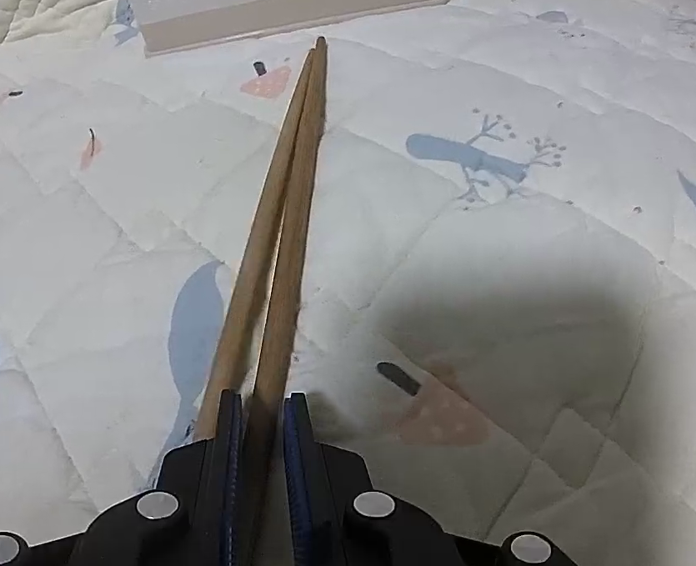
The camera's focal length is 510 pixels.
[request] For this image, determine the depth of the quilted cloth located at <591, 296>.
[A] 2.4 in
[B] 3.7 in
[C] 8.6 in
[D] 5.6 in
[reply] D
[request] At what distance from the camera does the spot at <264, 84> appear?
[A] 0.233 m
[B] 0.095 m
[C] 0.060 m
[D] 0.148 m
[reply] A
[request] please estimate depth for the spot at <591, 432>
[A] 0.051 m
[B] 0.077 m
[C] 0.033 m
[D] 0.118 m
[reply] D
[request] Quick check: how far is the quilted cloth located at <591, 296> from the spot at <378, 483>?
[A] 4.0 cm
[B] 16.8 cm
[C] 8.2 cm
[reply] C
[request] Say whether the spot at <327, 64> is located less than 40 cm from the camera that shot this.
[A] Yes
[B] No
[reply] A
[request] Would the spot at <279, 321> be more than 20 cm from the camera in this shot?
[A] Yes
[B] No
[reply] B
